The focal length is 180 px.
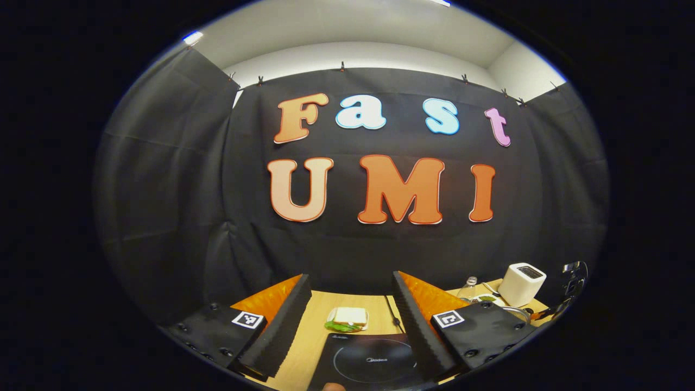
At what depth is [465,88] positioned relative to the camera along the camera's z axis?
2.034ft

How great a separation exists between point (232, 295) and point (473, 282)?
3.453 feet

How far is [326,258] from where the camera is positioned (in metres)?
0.739

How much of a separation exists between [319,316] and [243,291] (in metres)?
0.515

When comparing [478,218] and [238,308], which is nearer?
[238,308]

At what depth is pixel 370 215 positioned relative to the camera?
69.8 cm

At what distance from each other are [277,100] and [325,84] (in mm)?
290

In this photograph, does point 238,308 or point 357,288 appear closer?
point 238,308

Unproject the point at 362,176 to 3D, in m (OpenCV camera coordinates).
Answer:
(0.062, -0.097, 0.712)

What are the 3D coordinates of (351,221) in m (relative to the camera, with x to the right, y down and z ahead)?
(0.018, 0.117, 0.721)

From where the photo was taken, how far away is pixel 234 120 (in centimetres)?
77.9

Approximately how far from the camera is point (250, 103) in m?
0.806

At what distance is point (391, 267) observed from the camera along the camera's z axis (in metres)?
0.702

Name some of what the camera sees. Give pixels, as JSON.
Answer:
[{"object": "induction cooktop", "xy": [369, 363]}]

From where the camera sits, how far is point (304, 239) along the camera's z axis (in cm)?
75.3

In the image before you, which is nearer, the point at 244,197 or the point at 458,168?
the point at 458,168

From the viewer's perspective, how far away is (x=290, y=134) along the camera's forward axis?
773 millimetres

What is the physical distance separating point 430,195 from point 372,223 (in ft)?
0.917
